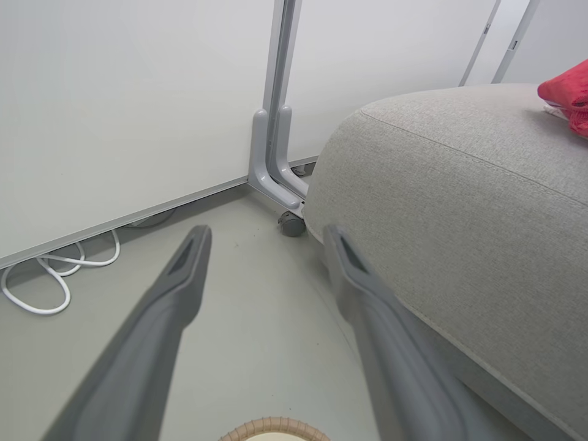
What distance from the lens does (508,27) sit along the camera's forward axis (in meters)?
1.182

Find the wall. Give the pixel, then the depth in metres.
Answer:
(38,122), 0.375 metres

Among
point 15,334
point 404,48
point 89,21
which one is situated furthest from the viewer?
point 404,48

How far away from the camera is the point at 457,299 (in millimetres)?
373

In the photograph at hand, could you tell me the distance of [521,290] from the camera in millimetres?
320

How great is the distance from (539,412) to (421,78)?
1090mm

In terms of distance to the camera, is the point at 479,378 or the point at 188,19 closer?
the point at 479,378

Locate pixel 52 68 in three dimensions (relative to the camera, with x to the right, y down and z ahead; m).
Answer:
(-0.314, -0.199, 0.356)

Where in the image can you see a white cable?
[56,275]

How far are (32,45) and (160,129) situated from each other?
20.8 centimetres

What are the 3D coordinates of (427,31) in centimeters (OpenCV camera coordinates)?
(43.2, -61.2, 95.7)

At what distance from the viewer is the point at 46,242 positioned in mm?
466

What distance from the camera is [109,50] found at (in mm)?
393

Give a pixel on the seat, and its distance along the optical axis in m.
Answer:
(497, 233), 0.324 m

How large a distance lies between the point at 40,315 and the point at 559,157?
736 millimetres

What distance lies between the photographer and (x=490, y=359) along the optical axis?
36.6cm

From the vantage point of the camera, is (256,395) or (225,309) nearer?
(256,395)

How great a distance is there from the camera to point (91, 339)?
43.8 cm

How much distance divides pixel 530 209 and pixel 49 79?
587 mm

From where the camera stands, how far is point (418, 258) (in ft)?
1.301
